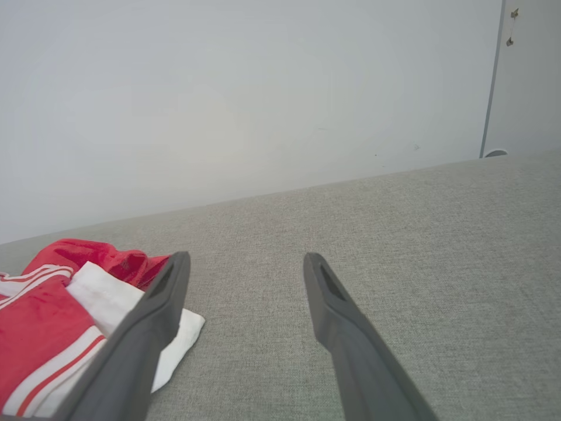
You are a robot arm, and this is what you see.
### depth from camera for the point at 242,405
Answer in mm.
Roughly 153 millimeters.

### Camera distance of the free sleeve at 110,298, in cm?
Somewhere near 17.6 centimeters.

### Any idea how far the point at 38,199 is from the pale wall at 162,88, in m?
They're about 0.396 meters apart.

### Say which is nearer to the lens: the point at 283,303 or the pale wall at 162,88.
The point at 283,303.

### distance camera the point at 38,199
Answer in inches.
22.4 inches.

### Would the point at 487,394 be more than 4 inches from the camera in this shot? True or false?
True

